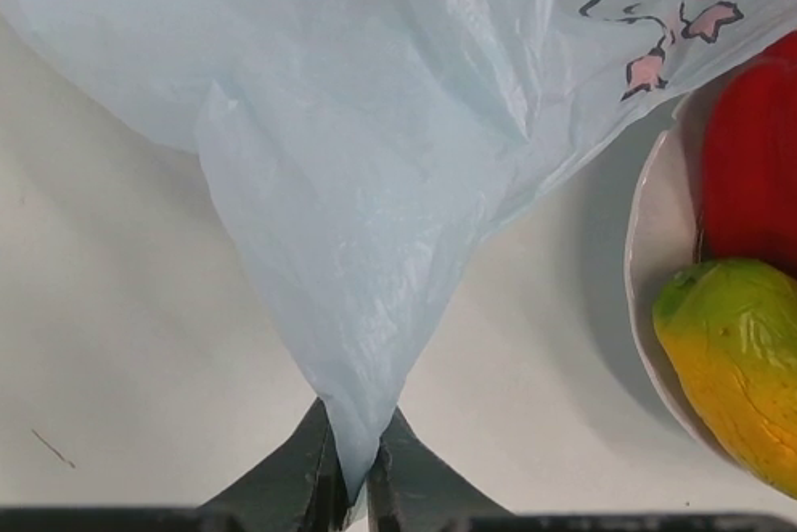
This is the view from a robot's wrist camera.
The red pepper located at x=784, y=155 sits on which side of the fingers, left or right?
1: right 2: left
1
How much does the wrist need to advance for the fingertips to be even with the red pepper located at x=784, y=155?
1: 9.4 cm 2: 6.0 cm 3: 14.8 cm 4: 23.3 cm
1
